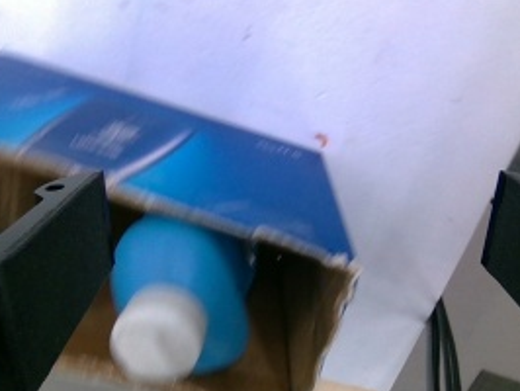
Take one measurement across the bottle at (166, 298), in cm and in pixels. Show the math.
Actual span ≈ 5.5 cm
Edges: (111, 297), (242, 301)
Span in the image = √((242 − 111)² + (301 − 297)²) = 131 px
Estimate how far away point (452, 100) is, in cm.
30.9
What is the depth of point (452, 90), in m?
0.307
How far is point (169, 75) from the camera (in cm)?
30.8
